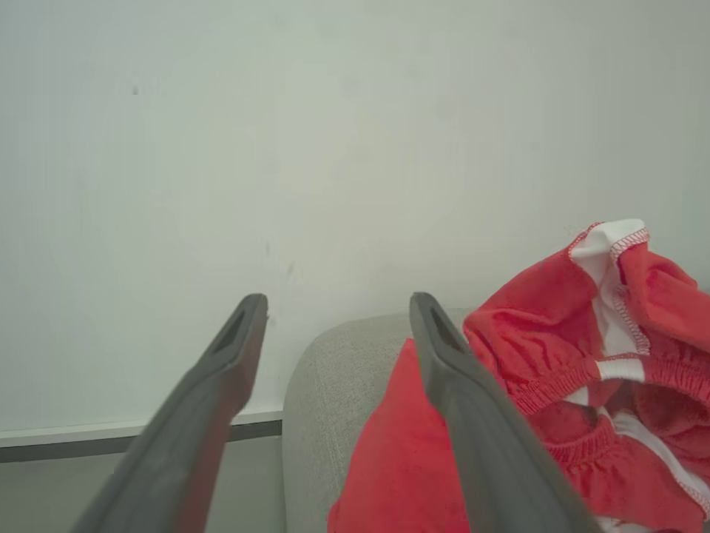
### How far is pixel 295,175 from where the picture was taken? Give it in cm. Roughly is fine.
49 centimeters or so.

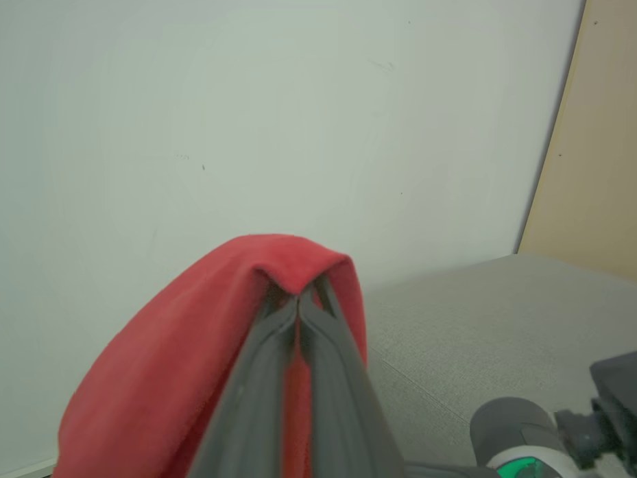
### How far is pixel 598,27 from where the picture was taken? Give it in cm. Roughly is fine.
108 centimeters or so.

